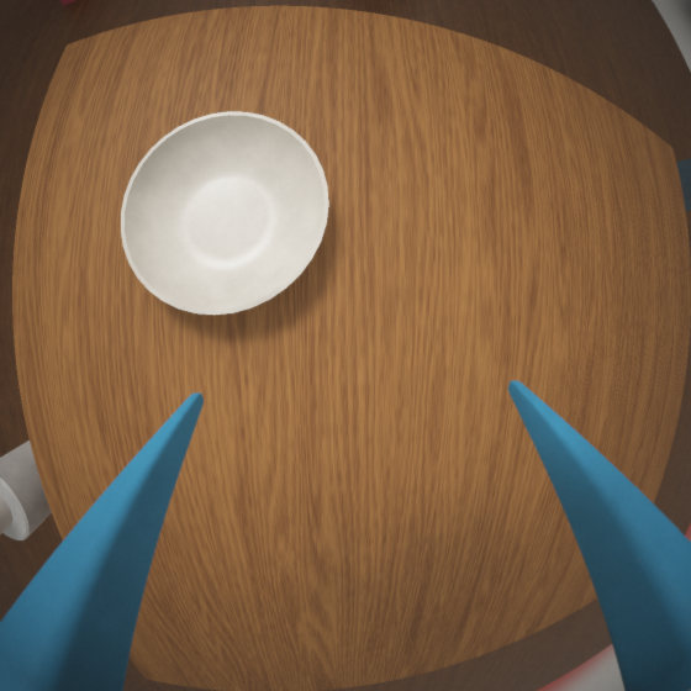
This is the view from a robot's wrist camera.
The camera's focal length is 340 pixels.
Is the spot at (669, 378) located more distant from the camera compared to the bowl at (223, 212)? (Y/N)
Y
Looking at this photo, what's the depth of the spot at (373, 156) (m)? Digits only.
0.237
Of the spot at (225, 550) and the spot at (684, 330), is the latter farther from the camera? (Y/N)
Y
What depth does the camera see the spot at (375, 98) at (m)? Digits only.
0.230
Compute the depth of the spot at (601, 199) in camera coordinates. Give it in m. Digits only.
0.279
